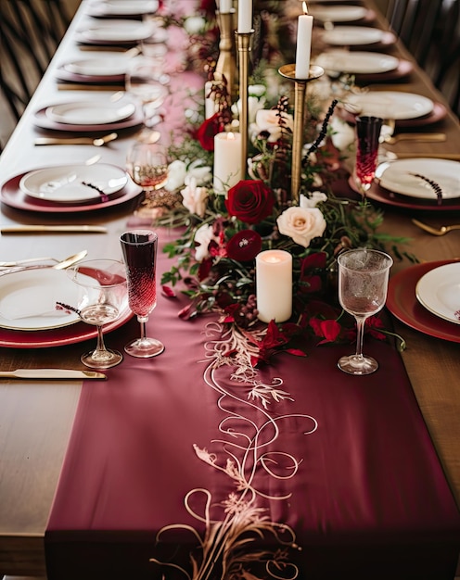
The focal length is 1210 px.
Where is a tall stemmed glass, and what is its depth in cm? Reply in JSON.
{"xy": [362, 298], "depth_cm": 205.9}
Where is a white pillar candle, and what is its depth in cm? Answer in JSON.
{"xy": [274, 285], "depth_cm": 220.1}
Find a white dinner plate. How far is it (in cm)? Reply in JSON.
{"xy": [73, 182], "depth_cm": 289.2}
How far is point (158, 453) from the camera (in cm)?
191.6
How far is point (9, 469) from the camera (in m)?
1.875
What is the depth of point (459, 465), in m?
1.899
